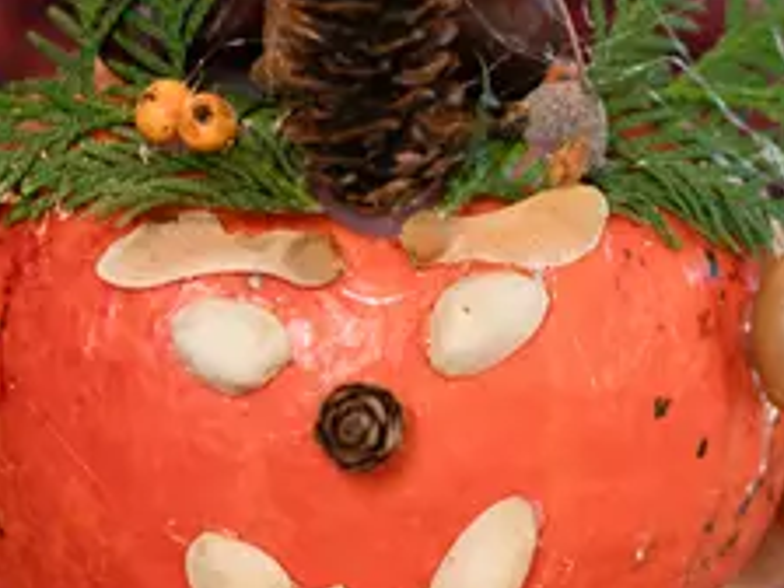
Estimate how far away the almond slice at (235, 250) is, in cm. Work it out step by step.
Edge pixels: (96, 263), (341, 258)
Real size ~ 5.7 cm
Apparent size = sqrt((341 - 96)**2 + (263 - 258)**2) = 245 px
Focal length ~ 2190 px
Distance = focal length * real size / apparent size = 2190 * 5.7 / 245 = 51.0 cm
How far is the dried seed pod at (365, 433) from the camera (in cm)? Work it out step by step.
Edge pixels: (314, 427), (406, 427)
Real size ~ 2.1 cm
Apparent size = 406 - 314 = 92 px
Distance = focal length * real size / apparent size = 2190 * 2.1 / 92 = 50.0 cm
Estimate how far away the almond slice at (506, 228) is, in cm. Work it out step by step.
Edge pixels: (402, 245), (608, 206)
Real size ~ 4.9 cm
Apparent size = sqrt((608 - 402)**2 + (245 - 206)**2) = 210 px
Distance = focal length * real size / apparent size = 2190 * 4.9 / 210 = 51.1 cm
